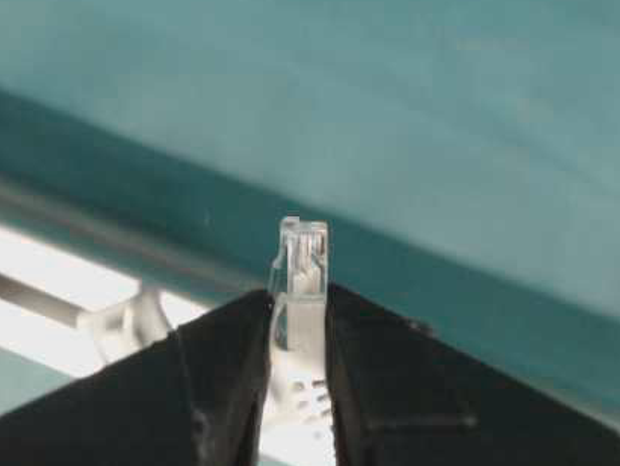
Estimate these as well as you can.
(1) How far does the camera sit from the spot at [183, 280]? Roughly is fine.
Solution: about 23 centimetres
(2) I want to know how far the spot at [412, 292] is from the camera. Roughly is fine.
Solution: about 24 centimetres
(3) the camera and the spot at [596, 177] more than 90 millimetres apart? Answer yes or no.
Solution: yes
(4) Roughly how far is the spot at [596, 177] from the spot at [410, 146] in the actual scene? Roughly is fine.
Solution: about 4 centimetres
